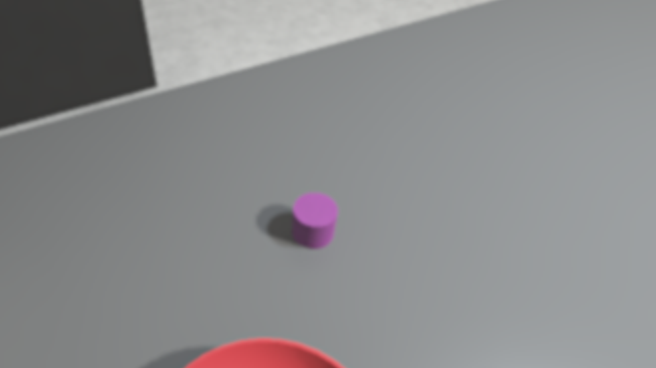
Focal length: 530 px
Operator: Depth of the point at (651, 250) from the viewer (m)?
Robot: About 0.583 m.
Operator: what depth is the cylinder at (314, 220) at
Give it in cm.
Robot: About 51.5 cm.
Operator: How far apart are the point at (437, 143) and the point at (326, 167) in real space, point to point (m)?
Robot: About 0.144 m.
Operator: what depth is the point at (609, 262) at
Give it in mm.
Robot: About 567 mm.
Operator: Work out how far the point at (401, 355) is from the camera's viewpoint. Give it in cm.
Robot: About 47.1 cm.
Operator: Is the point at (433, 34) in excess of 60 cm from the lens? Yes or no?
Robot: Yes.
